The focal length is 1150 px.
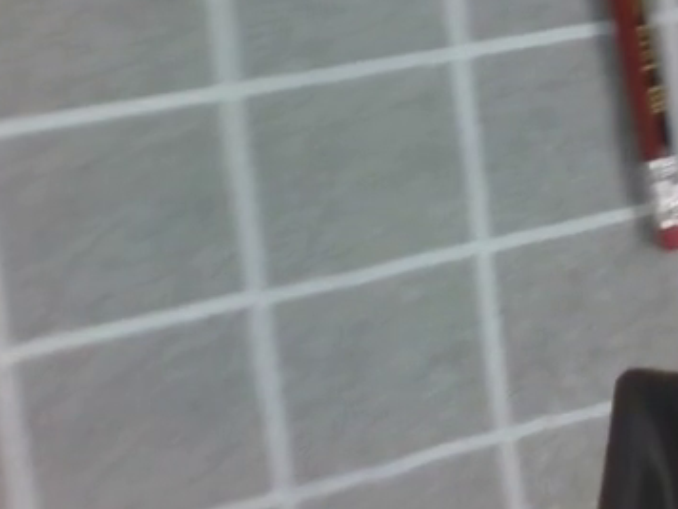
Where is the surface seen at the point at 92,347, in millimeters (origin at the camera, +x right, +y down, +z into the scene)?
(-44, 17, 205)

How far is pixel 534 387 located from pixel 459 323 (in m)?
0.02

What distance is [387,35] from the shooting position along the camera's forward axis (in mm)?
219

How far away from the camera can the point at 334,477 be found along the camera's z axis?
0.23m

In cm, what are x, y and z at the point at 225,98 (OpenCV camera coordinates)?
(-2.1, -2.9, 20.8)

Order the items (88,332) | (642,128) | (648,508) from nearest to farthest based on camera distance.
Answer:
(648,508) < (88,332) < (642,128)

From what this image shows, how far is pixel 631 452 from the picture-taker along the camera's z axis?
10.9 cm

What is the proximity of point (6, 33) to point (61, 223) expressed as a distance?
3.4 centimetres

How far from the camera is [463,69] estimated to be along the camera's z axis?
22.6 cm

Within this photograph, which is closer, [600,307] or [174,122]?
[174,122]

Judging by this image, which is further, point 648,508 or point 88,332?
point 88,332

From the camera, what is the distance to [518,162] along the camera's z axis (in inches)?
9.15

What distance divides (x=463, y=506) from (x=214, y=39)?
106mm

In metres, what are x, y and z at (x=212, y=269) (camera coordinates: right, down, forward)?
(-0.023, 0.003, 0.211)

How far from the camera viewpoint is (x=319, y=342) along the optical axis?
0.726ft

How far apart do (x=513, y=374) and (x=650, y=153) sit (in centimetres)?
5.3

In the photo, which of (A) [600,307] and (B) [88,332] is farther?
(A) [600,307]

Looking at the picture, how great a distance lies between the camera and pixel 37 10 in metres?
0.19

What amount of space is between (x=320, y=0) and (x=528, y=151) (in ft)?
0.17

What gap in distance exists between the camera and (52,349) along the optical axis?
7.98 inches

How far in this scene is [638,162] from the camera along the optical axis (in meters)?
0.24

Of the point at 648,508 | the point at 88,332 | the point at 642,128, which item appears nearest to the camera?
the point at 648,508
